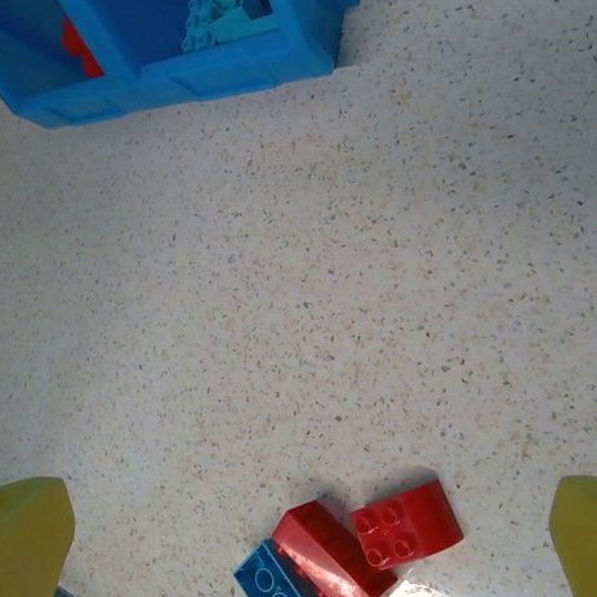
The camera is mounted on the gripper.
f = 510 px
### Would cropping away the right half of this picture keep the red lego seen at (408, 528) in view?
no

### If the light blue lego seen at (279, 593) tows the red lego seen at (408, 528) behind it, which way is the pair heading in the image, right or left?
left

